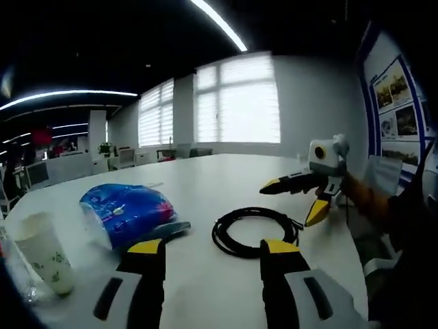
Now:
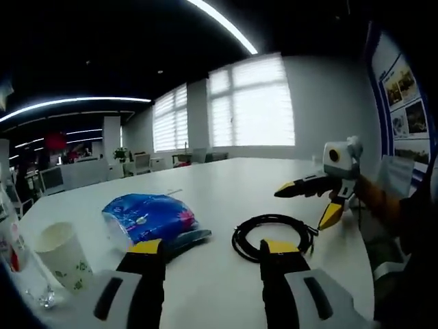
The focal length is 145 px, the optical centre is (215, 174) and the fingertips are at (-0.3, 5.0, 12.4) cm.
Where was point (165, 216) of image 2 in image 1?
[143, 207]
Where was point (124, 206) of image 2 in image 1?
[101, 196]
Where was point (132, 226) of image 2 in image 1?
[109, 216]
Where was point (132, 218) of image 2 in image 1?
[109, 208]
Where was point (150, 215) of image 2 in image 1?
[128, 206]
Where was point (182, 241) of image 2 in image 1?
[160, 233]
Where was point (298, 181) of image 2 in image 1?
[283, 178]
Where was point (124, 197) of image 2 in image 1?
[101, 187]
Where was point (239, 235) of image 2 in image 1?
[219, 228]
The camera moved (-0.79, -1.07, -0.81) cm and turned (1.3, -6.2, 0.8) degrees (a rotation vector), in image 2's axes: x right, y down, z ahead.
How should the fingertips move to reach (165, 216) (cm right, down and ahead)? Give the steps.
Match in image 1: (143, 207)
Lens distortion: too large to triangulate
Depth by eye ≈ 21.4 cm
Right of the camera ≈ -7.9 cm
Down from the camera ≈ 6.7 cm
From the fingertips = (right, down, depth) - fingertips = (-7.9, 6.7, 21.4) - (-0.3, 5.0, 12.4) = (-7.6, 1.7, 9.0) cm
Between the fingers? no
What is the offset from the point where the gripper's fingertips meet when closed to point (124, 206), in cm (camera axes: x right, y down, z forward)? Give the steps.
Match in image 1: (101, 196)
Lens distortion: too large to triangulate
Depth by eye ≈ 18.6 cm
Right of the camera ≈ -14.0 cm
Down from the camera ≈ 5.0 cm
From the fingertips = (right, down, depth) - fingertips = (-14.0, 5.0, 18.6) - (-0.3, 5.0, 12.4) = (-13.7, 0.0, 6.2) cm
Between the fingers? no
